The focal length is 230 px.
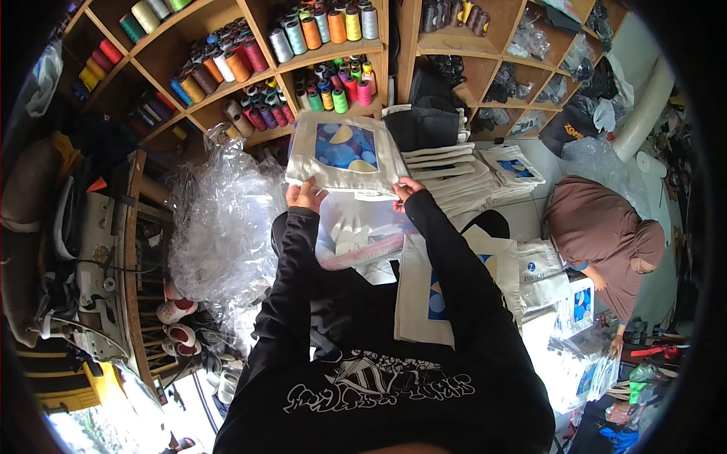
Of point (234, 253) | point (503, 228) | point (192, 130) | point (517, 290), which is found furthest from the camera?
point (192, 130)

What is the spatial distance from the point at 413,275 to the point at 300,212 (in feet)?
0.880

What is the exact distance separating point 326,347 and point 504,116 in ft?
4.549

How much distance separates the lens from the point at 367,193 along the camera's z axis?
1.604 feet

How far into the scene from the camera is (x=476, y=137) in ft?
3.637

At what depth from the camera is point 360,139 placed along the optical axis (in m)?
0.544

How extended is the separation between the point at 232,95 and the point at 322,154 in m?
0.662

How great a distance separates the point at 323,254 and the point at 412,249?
21.2 centimetres

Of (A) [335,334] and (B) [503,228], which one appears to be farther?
(B) [503,228]

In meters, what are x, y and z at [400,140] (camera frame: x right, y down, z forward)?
(0.188, -0.333, 0.815)

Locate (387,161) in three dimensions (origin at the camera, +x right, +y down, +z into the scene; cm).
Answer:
(8.9, -16.0, 53.4)

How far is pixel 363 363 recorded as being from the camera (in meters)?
0.333

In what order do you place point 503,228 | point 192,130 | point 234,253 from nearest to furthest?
point 503,228, point 234,253, point 192,130

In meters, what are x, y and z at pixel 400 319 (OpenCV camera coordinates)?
(0.096, 0.174, 0.416)

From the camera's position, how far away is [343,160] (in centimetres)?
50.1

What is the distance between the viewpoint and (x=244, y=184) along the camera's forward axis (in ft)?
2.428

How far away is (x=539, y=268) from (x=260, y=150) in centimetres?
138.5

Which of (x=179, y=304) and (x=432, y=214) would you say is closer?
(x=432, y=214)

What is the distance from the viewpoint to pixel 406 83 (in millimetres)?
720

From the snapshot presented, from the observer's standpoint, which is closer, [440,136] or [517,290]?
[517,290]

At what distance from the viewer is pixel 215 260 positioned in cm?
73.7

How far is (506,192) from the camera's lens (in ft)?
2.936

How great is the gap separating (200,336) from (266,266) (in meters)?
0.666
